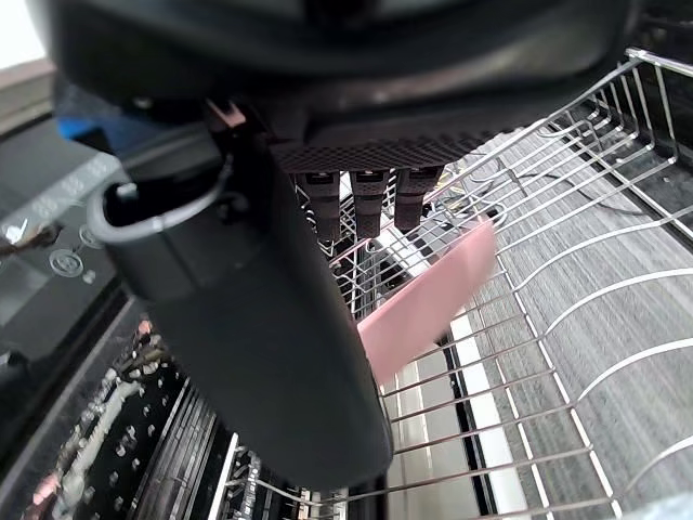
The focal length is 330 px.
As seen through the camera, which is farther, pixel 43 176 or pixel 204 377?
pixel 43 176

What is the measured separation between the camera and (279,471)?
8.4 centimetres

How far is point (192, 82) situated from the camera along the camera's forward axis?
0.143 feet

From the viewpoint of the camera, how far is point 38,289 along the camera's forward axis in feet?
0.55

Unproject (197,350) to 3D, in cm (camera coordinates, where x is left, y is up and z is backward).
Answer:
(2.9, -1.6, -6.1)

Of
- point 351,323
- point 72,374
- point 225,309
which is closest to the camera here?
point 225,309

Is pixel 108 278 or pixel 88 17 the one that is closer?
pixel 88 17

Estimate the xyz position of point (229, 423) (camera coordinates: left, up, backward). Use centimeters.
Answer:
(2.7, -3.5, -7.2)

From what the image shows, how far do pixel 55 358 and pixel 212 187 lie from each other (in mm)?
181

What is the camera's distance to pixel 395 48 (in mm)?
42

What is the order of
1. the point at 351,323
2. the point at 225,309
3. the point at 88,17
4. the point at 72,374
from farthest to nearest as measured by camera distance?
the point at 72,374
the point at 351,323
the point at 225,309
the point at 88,17

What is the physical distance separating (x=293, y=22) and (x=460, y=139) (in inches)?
1.42

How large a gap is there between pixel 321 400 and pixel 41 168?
0.23m

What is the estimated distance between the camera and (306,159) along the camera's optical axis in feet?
0.25

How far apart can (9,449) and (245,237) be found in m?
0.18

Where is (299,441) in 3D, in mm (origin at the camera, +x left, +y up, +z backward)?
(13, -43, -79)

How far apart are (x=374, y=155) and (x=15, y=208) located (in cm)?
20.8

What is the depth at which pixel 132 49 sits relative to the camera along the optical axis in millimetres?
39

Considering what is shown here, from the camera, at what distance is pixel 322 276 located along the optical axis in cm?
6.8

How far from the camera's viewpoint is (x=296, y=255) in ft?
0.20

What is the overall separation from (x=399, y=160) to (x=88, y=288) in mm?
201

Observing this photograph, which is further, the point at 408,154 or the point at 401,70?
the point at 408,154

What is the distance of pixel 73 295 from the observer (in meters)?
0.18
